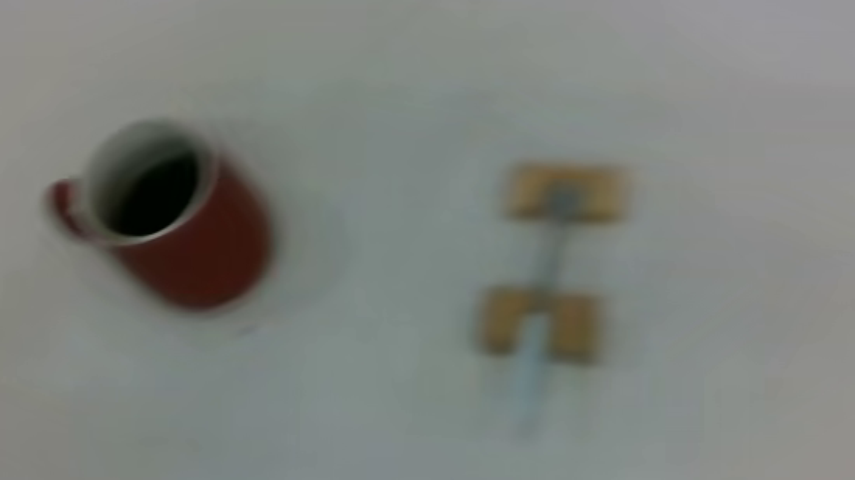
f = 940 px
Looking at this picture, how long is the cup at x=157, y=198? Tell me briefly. 11.4 cm end to end.
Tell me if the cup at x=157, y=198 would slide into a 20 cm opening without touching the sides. Yes
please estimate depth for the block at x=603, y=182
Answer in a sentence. It's roughly 53.1 cm from the lens.
